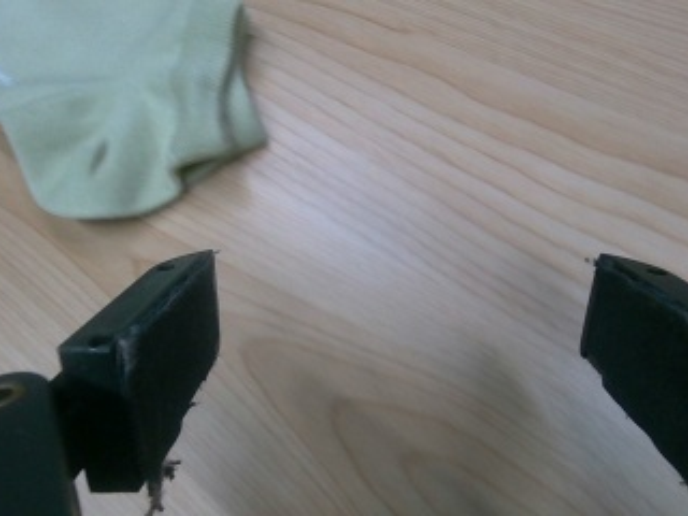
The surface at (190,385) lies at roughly 0.085 m from the camera.
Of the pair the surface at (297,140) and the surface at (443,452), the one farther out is the surface at (297,140).
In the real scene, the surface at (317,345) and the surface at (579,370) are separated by 0.069 m, point to point.
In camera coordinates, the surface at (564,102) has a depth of 0.157 m.
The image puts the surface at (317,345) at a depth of 0.127 m.
